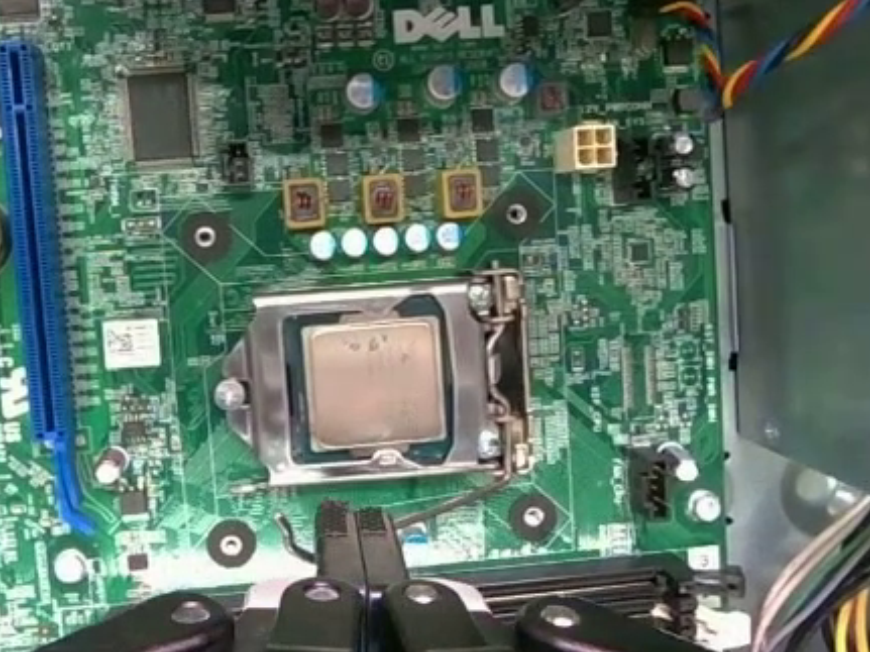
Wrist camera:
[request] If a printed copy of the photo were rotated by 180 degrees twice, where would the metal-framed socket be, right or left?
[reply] left
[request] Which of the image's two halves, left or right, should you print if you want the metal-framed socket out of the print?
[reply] right
